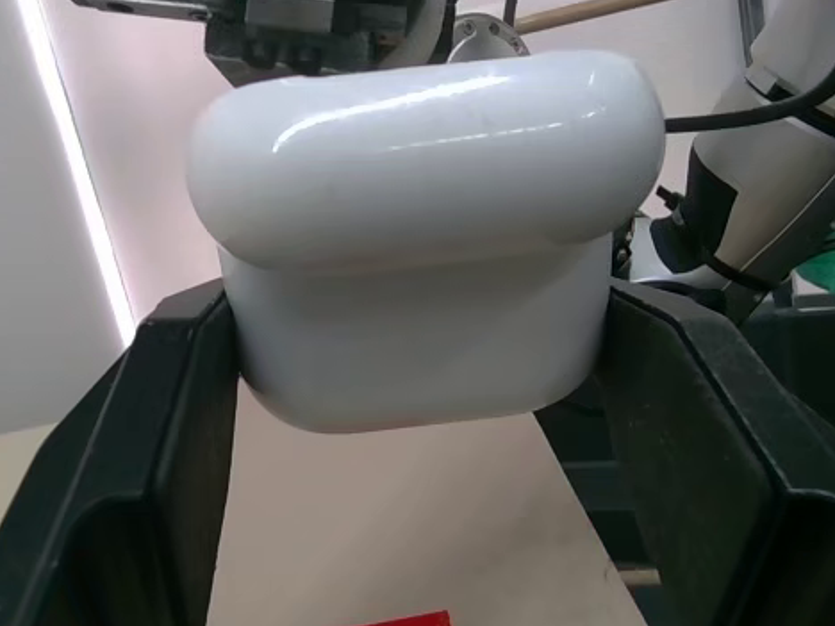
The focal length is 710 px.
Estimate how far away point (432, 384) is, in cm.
9.1
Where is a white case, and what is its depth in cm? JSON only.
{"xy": [421, 250], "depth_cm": 7.5}
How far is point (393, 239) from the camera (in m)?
0.073
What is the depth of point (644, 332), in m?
0.082
